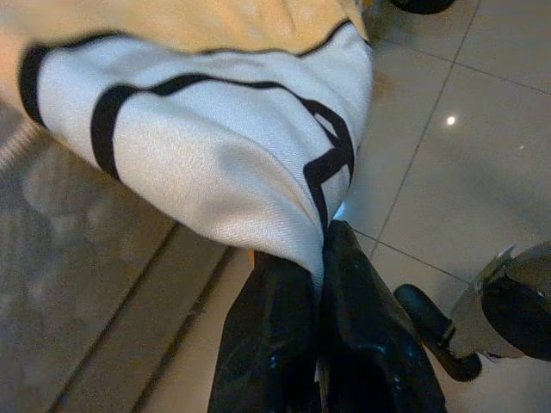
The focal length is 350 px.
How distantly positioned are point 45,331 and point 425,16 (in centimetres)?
109.7

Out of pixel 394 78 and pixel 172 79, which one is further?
pixel 394 78

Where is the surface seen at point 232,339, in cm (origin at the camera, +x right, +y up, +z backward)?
(-0.8, -2.4, -6.4)

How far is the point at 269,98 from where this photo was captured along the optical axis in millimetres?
95

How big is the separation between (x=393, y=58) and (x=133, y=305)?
84.7 cm

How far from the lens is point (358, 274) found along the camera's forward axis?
0.225ft

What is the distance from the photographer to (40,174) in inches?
8.53

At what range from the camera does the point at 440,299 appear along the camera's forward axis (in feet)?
2.237

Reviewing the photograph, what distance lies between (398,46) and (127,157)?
3.283ft

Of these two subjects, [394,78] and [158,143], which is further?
[394,78]

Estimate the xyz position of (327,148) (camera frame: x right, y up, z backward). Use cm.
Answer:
(1.4, 1.6, -9.5)

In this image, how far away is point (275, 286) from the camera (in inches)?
2.56

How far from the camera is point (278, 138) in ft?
0.269

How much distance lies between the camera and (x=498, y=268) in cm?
38.4

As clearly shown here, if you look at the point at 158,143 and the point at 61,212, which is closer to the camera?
the point at 158,143

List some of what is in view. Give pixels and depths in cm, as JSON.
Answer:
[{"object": "tiled floor", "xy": [430, 129], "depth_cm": 81.7}]

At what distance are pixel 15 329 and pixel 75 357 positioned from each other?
10.0 centimetres

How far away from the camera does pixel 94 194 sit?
26.1 cm
